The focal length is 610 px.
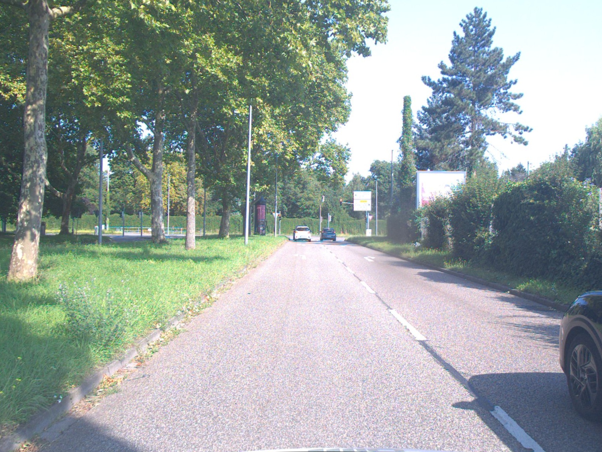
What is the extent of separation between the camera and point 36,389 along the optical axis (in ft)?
15.4

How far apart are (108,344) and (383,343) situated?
3566 mm

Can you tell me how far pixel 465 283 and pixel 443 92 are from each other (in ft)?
120

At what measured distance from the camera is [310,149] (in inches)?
2407

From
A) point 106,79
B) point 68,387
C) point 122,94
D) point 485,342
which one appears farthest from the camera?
point 106,79

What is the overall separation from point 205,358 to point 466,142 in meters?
49.7

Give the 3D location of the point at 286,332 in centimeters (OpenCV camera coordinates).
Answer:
(-20, 148, 887)

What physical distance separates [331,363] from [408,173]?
138 feet

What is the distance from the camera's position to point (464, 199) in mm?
23546

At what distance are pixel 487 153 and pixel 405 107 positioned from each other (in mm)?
7268

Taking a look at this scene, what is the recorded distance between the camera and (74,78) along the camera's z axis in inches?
1010

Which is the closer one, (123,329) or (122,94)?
(123,329)

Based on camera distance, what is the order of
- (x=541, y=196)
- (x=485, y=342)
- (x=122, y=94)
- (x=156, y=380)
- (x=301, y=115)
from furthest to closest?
(x=301, y=115) → (x=122, y=94) → (x=541, y=196) → (x=485, y=342) → (x=156, y=380)

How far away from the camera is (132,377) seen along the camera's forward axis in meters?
6.33

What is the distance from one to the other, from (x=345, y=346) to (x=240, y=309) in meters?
3.66

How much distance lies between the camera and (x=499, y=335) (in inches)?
348

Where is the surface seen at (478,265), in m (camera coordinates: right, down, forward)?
(6.18, 1.30, 20.96)

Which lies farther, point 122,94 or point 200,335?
point 122,94

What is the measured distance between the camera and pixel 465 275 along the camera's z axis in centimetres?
1934

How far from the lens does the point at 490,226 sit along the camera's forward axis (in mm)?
21363

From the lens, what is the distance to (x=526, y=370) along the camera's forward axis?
667cm

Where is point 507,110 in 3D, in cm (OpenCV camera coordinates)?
(1668, -892, 4848)

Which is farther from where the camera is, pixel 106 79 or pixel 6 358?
pixel 106 79
